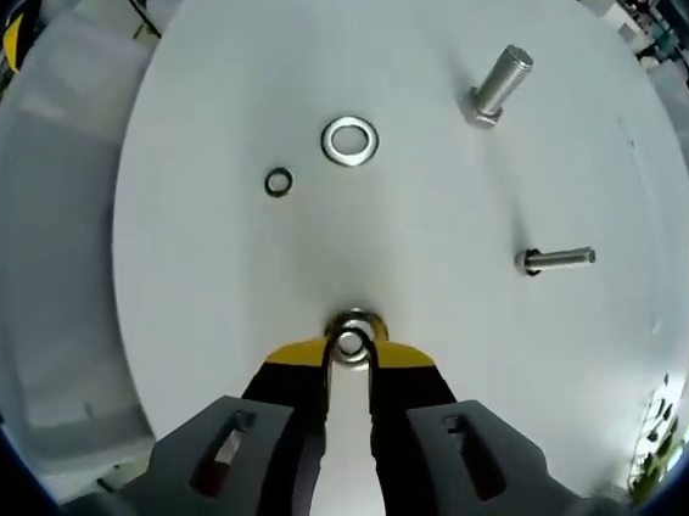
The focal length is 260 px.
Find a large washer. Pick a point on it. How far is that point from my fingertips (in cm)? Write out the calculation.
Where the fingertips would meet: pixel (348, 347), depth ≈ 12.5 cm
Large washer: pixel (329, 142), depth ≈ 15.8 cm
Ahead = object depth − fingertip depth = 15.8 − 12.5 = 3.3 cm
Right of the fingertips ≈ -1.1 cm
Down from the fingertips ≈ -11.7 cm
Total distance = √(ahead² + right² + down²) = √(3.3² + (-1.1)² + (-11.7)²) = 12.2 cm
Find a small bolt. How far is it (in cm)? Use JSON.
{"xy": [561, 258], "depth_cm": 10.1}
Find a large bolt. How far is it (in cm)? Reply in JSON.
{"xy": [500, 83], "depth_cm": 11.8}
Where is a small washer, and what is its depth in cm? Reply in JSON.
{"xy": [268, 184], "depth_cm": 15.5}
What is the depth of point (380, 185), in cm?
15.3
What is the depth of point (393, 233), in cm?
14.9
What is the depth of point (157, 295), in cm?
14.5
